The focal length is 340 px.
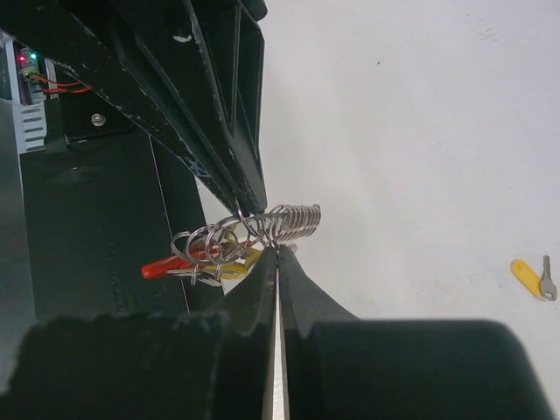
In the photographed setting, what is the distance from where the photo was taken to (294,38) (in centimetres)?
44.7

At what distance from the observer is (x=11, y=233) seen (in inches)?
12.74

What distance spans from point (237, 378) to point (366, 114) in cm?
42.6

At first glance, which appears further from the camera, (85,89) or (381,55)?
(381,55)

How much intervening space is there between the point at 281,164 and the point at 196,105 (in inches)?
10.95

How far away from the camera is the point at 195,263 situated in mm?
169

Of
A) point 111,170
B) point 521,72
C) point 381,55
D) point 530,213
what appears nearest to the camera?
point 111,170

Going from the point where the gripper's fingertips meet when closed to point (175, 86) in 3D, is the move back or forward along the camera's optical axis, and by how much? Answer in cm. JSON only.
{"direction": "back", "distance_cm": 4.1}

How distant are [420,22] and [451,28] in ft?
0.163

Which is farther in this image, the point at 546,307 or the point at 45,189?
the point at 546,307

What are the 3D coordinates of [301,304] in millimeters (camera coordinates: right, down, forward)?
(5, 22, 85)

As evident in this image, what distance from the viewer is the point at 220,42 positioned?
5.05 inches

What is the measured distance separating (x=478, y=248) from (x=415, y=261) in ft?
0.275

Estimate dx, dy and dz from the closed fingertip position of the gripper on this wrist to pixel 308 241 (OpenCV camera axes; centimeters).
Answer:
(3.1, 1.1, 21.7)

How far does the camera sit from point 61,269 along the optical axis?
1.043 ft

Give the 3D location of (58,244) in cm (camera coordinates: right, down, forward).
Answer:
(-21.4, 2.9, 32.4)

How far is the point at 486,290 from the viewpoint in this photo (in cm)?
38.2

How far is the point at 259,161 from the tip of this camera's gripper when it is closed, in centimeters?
4.3

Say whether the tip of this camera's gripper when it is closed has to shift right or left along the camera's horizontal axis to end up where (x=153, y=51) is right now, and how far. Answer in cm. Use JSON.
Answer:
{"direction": "left", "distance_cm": 3.6}

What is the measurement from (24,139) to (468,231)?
1.643 ft

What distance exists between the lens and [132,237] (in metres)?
0.337

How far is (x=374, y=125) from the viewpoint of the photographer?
1.394 feet

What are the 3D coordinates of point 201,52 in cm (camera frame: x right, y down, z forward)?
(-2.4, -4.9, 10.3)

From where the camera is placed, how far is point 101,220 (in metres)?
0.336

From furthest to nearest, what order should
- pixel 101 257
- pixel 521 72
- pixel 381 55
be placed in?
pixel 521 72 → pixel 381 55 → pixel 101 257

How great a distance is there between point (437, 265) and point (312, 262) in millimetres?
143

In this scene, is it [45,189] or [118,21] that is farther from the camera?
[45,189]
